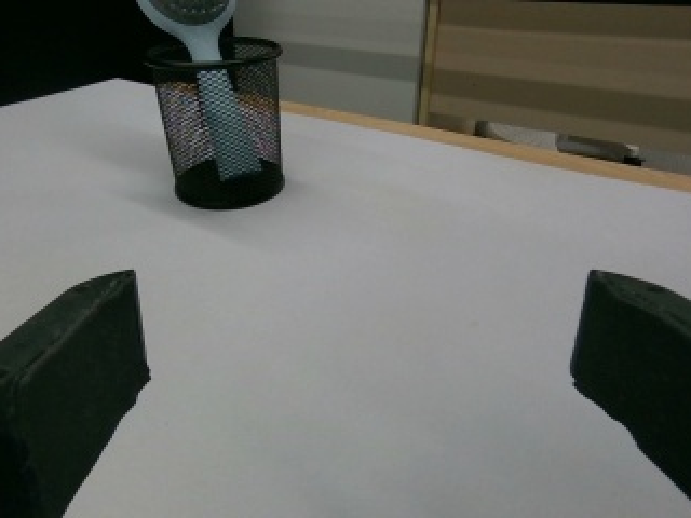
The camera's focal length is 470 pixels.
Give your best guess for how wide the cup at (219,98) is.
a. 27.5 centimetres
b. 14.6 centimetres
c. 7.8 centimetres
c
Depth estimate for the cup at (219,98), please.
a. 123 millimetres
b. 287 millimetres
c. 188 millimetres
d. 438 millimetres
b
